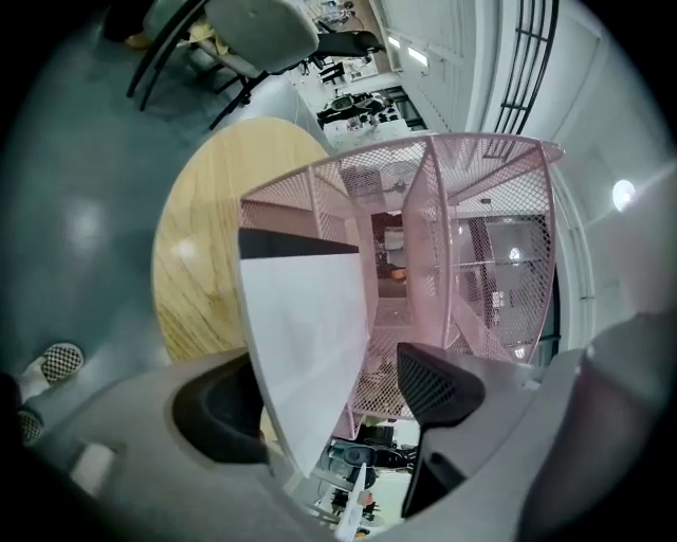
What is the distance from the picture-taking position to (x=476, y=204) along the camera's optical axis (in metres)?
2.24

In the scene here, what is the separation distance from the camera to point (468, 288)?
94.10 inches

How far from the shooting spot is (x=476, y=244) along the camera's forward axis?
240.6 cm

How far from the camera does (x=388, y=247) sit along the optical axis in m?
2.77

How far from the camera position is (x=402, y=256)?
9.410 feet

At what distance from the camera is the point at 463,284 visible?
243.5 centimetres

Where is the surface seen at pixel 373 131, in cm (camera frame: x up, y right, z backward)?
(305.5, 80.6, -284.1)

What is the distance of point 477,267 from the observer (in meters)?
2.36

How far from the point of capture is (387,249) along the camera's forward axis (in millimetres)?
2840

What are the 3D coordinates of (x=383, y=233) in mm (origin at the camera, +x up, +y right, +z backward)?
(606, 767, -2575)

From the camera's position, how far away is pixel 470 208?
2.30 m
